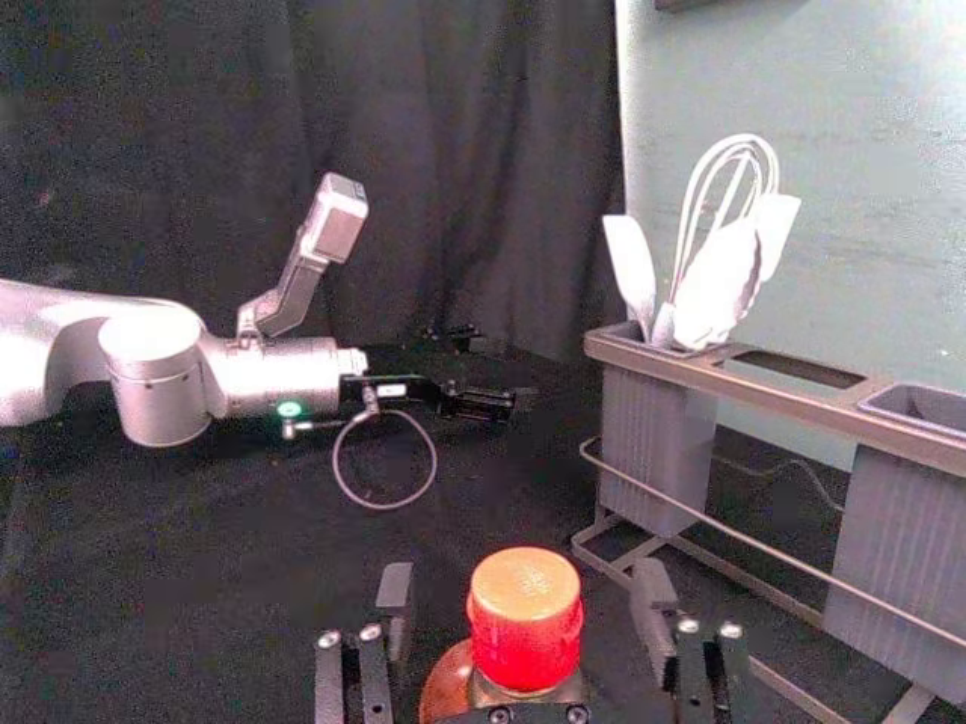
How broad is the cap at (524, 610)? Roughly is fine.
=> 0.03 meters.
